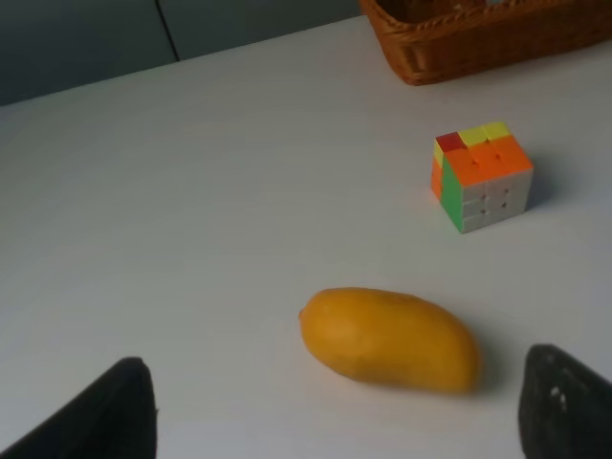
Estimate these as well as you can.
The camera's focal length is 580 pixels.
Q: Tell me which of pixel [405, 141] and the mango at [389, 338] sits nearer to the lens.
A: the mango at [389, 338]
Q: Camera-to-pixel [421, 440] range in cm?
A: 37.8 centimeters
Q: Give me the range from the camera to pixel [38, 408]. (Unit: cm)
A: 42.6 centimeters
Q: When you look at this photo, can you tell me which of the two, pixel [342, 132] or pixel [196, 398], is positioned farther away from the camera that took it?
A: pixel [342, 132]
Q: Estimate the camera's range to pixel [421, 398]. (Unit: cm)
A: 39.5 centimeters
Q: How far from the camera would you say pixel [28, 262] is in cm?
A: 51.5 centimeters
